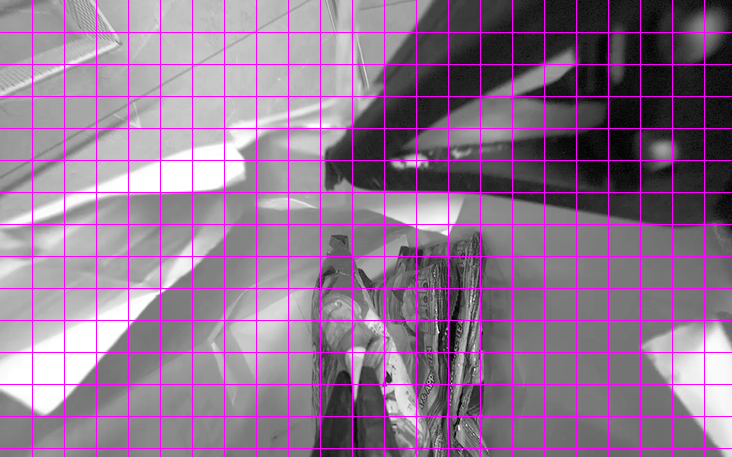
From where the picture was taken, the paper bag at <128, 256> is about 77 mm away.
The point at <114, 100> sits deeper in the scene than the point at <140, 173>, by 320 mm.
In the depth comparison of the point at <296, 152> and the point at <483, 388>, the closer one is the point at <296, 152>.
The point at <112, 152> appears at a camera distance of 393 mm.
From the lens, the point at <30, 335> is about 71 mm away.
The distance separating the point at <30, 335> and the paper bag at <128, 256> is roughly 28 mm.
